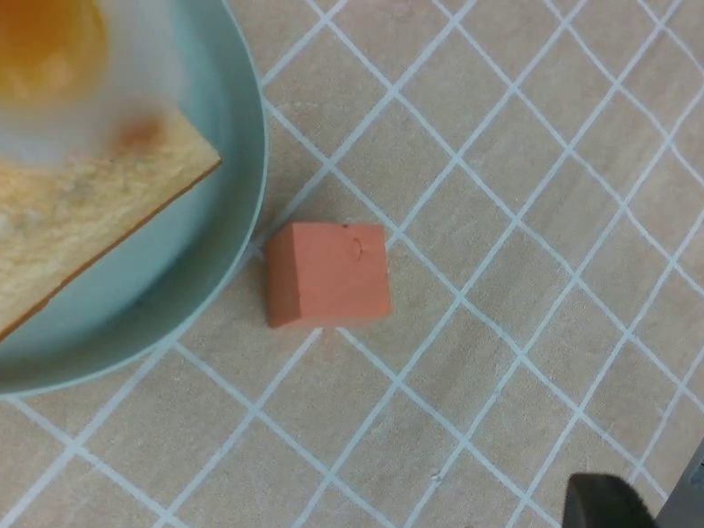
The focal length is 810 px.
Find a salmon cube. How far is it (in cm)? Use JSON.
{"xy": [328, 272], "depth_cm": 28.9}
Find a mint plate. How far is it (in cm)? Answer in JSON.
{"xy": [234, 225], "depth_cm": 29.5}
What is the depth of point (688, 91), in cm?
42.2
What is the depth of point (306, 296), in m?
0.284
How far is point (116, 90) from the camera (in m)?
0.281
